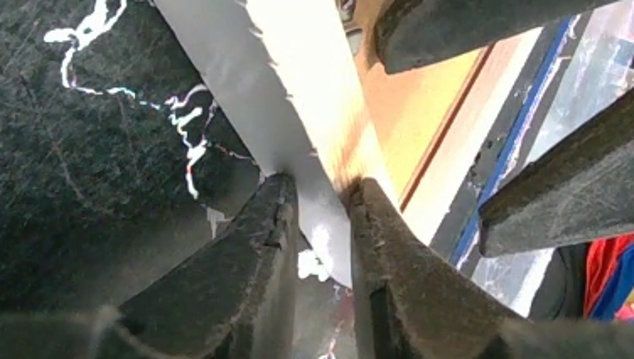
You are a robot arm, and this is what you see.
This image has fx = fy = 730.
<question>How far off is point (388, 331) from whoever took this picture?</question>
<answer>roughly 3 inches</answer>
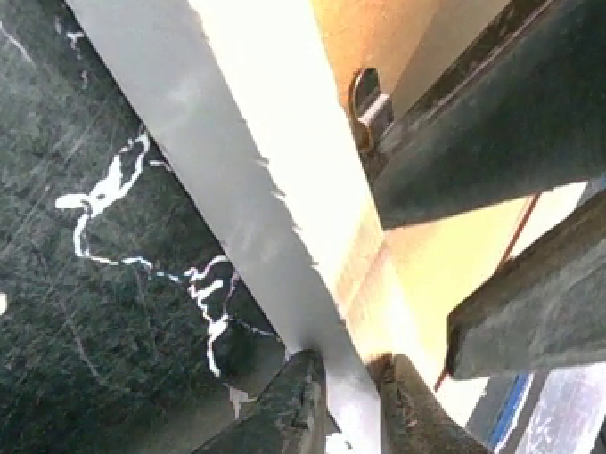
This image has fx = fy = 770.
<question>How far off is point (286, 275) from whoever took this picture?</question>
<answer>roughly 5 inches</answer>
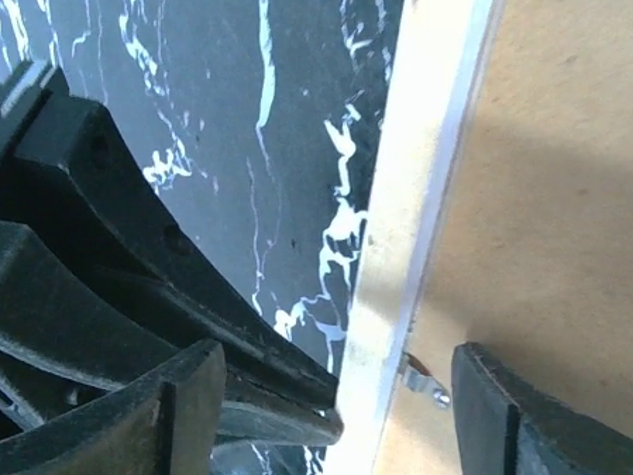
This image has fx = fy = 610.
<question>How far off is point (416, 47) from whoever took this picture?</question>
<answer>roughly 5 inches</answer>
